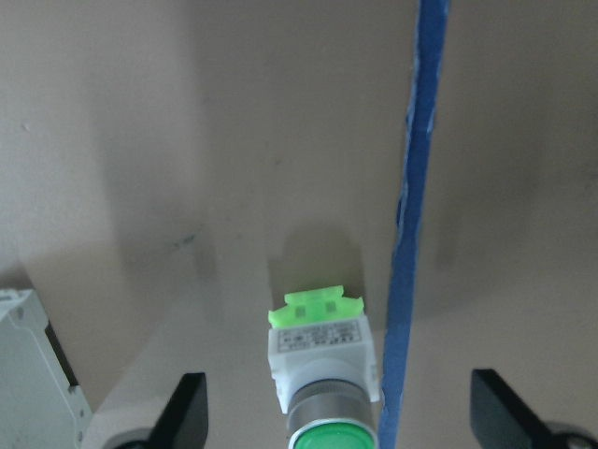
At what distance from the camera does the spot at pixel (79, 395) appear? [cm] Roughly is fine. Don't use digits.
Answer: nineteen centimetres
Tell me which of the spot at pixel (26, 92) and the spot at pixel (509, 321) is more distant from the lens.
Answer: the spot at pixel (509, 321)
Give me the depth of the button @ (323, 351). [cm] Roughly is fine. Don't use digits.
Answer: fourteen centimetres
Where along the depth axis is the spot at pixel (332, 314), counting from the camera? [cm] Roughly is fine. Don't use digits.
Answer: sixteen centimetres
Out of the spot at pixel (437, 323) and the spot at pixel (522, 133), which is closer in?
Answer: the spot at pixel (522, 133)
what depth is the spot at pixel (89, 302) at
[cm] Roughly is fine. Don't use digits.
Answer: seventeen centimetres
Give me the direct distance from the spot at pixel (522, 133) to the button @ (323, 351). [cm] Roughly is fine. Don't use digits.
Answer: ten centimetres
